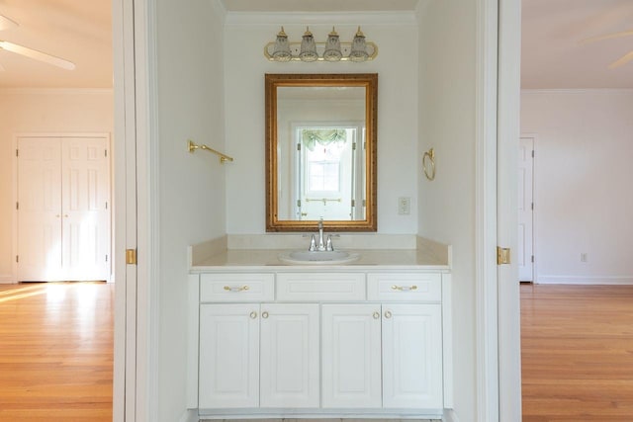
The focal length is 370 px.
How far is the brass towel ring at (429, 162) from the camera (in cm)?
218.2
